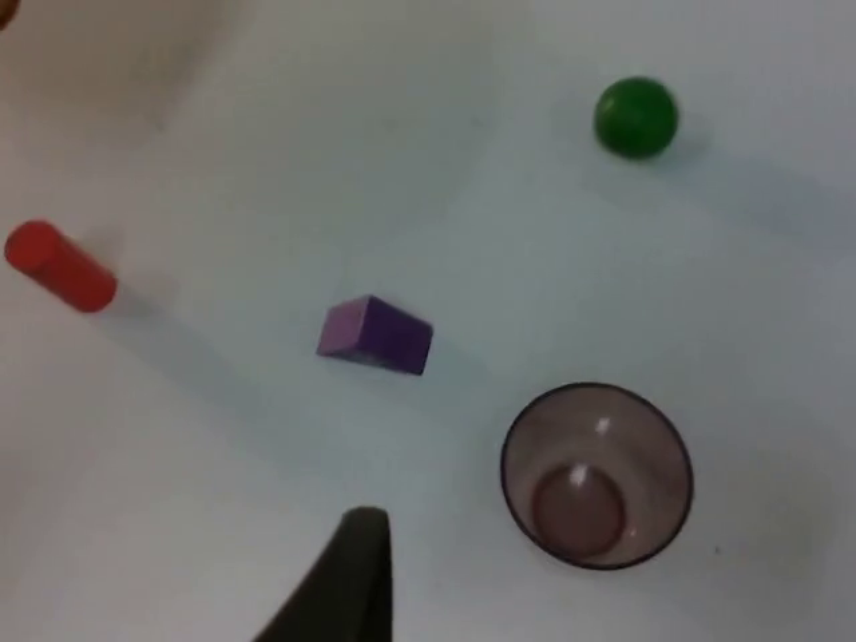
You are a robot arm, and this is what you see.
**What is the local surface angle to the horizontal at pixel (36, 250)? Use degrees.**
5 degrees

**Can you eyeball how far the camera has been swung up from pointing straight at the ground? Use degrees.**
24 degrees

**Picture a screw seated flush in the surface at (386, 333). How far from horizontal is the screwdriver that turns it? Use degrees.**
43 degrees

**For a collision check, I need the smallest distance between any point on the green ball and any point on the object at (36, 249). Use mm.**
276 mm

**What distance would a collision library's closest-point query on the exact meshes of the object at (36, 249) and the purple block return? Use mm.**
121 mm

